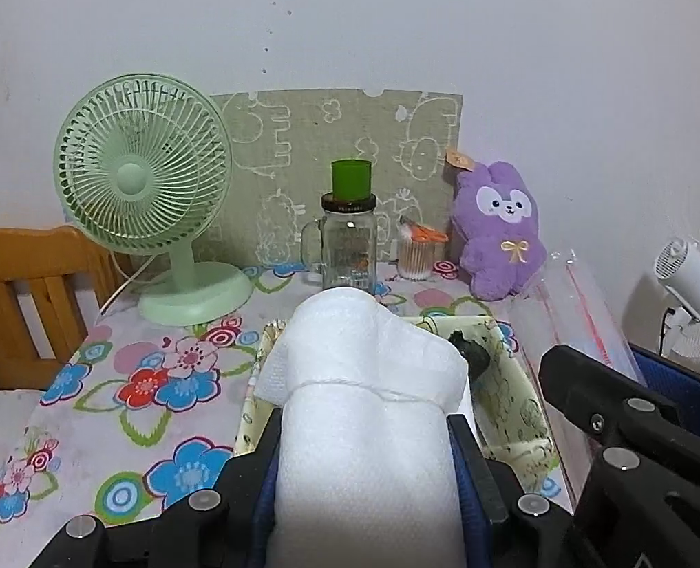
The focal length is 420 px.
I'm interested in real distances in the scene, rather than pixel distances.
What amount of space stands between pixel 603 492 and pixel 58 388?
1.734ft

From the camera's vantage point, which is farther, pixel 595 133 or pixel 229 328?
pixel 595 133

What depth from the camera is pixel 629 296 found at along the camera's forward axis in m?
0.79

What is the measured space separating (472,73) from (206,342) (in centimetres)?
55.1

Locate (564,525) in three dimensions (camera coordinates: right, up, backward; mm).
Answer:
(39, -44, -61)

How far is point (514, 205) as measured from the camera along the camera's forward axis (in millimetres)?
590

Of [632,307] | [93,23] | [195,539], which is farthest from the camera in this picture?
[632,307]

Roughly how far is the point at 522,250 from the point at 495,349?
0.29 meters

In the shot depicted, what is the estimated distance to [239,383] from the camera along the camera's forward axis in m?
0.42

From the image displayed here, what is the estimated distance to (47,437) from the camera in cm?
33.0

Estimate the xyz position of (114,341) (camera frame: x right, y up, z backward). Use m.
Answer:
(-0.311, -0.071, -0.493)

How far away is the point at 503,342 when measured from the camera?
318mm

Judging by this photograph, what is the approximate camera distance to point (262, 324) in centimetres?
53.0

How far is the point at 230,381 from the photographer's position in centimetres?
42.8

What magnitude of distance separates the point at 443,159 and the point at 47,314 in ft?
2.56

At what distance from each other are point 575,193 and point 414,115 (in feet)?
1.08

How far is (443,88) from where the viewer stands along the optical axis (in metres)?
0.60

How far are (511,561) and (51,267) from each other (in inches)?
31.83

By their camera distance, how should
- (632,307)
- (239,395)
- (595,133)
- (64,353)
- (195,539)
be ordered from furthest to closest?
(632,307), (64,353), (595,133), (239,395), (195,539)

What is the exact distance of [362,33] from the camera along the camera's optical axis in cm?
55.4

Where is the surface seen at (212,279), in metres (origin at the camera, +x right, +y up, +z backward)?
(-0.201, 0.008, -0.598)

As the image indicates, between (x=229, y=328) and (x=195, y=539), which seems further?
(x=229, y=328)

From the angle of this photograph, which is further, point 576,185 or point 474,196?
point 576,185
